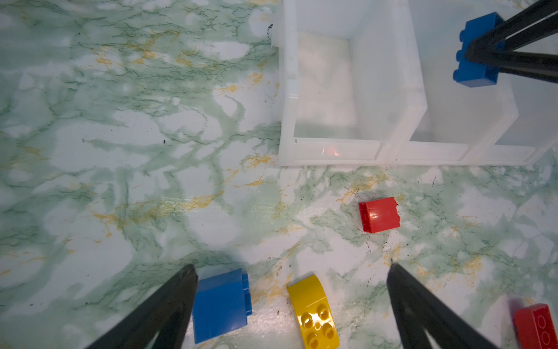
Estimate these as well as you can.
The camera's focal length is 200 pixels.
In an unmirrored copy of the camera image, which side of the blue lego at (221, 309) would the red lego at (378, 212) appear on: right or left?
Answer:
right
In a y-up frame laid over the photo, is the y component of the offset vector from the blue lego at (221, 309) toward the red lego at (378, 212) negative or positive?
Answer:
positive
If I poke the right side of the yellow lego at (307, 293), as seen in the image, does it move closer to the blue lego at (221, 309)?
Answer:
yes
